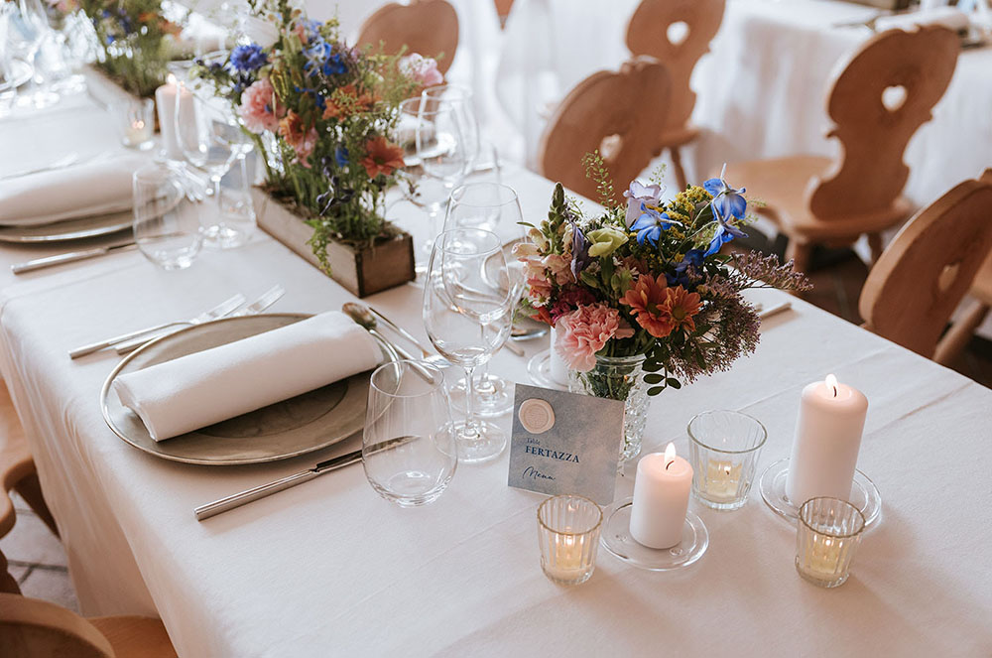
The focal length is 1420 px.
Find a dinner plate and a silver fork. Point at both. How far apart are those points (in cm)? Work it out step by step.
Dinner plate: pixel (251, 427), depth ~ 134.2 cm
Silver fork: pixel (134, 334), depth ~ 151.9 cm
Difference across the image ~ 17.8 cm
Depth difference = 151.9 - 134.2 = 17.7 cm
Distance = sqrt(difference across the image**2 + depth difference**2) = sqrt(17.8**2 + 17.7**2) = 25.1 cm
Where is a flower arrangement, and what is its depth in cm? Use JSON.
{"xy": [647, 287], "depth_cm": 119.9}
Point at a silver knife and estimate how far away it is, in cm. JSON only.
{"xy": [293, 478], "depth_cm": 128.9}
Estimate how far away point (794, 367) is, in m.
1.460
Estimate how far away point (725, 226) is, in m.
1.208
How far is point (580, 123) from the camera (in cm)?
210.8
